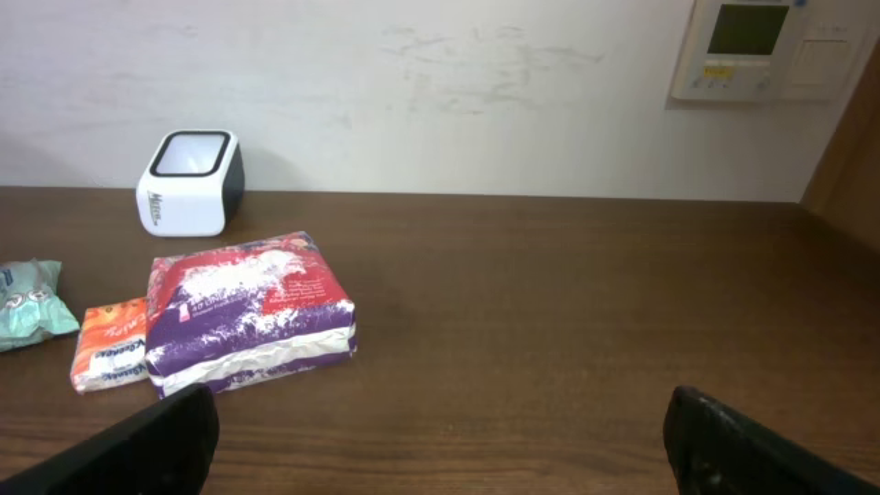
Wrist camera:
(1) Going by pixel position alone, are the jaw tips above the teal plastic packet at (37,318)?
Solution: No.
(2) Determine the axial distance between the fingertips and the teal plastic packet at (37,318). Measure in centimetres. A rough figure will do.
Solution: About 18 centimetres.
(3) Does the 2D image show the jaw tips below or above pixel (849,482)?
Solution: In the 2D image, the jaw tips are above pixel (849,482).
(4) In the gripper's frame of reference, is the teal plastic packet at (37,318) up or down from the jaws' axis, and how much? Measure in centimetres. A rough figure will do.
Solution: Move 10 centimetres down.
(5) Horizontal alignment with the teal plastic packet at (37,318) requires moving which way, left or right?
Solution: Left, that's it.
